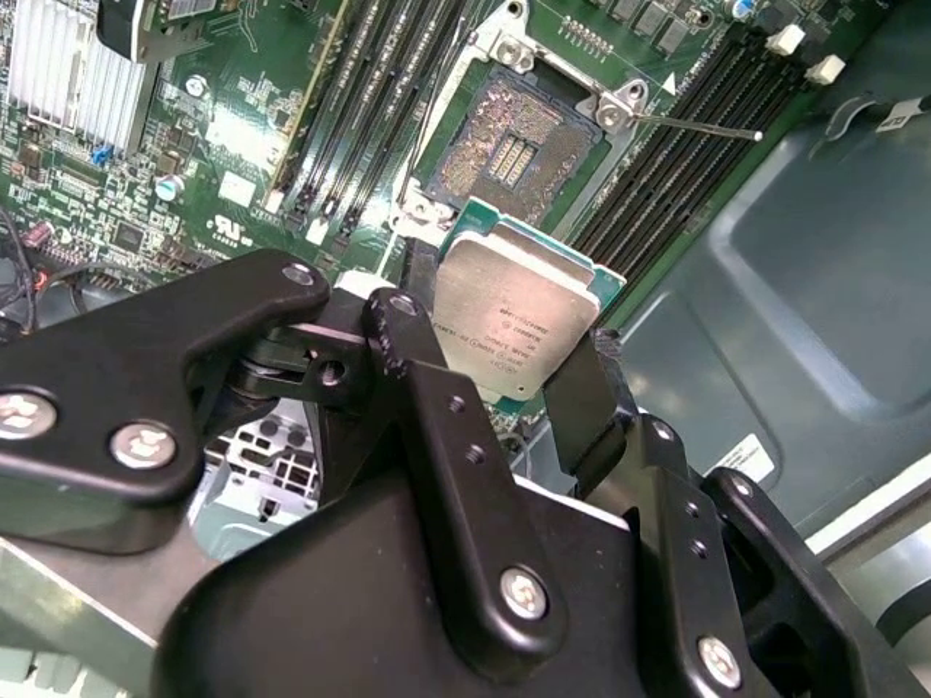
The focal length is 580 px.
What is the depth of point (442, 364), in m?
0.099
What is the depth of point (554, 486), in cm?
28.1
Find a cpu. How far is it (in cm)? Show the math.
Position in the image: (517, 327)
Edges: (436, 269), (573, 350)
Apparent size = √((573 − 436)² + (350 − 269)²) = 159 px
Actual size ≈ 4.3 cm
Distance from the camera = focal length × actual size / apparent size = 580 × 4.3 / 159 = 15.7 cm
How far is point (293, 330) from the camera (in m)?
0.100
